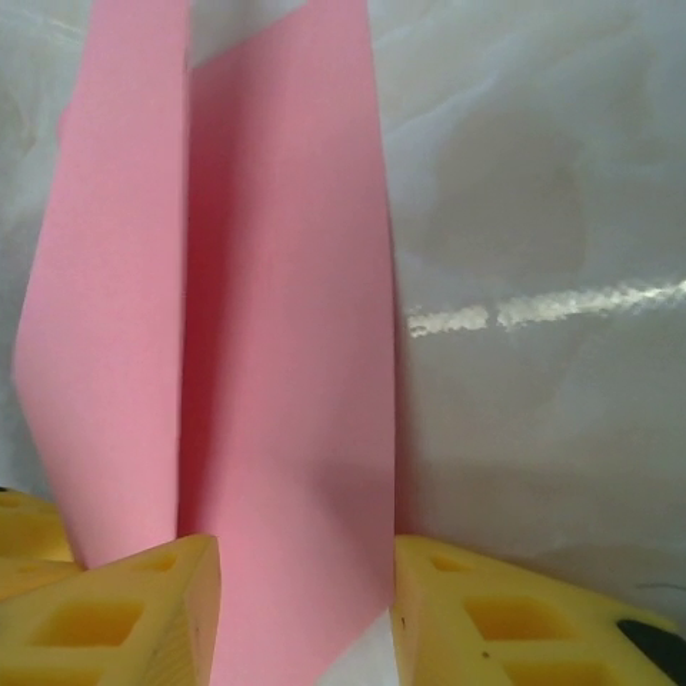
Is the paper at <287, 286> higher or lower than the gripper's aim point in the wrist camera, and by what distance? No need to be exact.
Up 38 mm.
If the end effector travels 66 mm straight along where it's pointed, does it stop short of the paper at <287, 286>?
No.
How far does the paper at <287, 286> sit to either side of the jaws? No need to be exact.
Left 3 mm.
